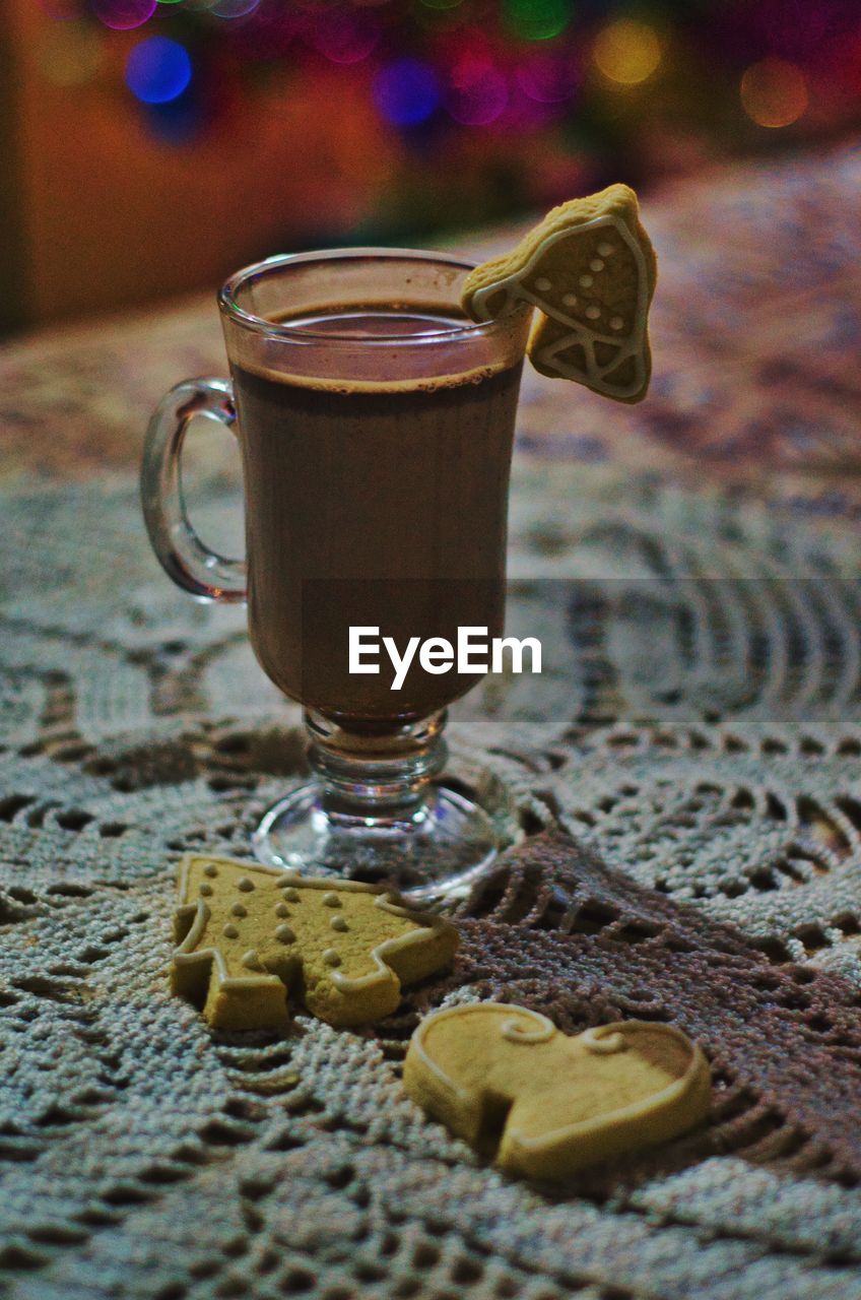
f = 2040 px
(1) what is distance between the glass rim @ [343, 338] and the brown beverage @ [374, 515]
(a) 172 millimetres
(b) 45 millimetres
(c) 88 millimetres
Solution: (b)
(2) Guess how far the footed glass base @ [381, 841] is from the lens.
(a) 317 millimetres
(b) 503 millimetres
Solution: (b)
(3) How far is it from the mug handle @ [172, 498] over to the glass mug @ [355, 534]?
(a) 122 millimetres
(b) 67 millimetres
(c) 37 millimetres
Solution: (b)
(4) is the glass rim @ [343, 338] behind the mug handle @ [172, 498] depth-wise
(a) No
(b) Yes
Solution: (a)
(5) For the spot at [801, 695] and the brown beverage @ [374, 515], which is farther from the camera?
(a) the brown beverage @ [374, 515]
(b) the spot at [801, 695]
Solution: (b)
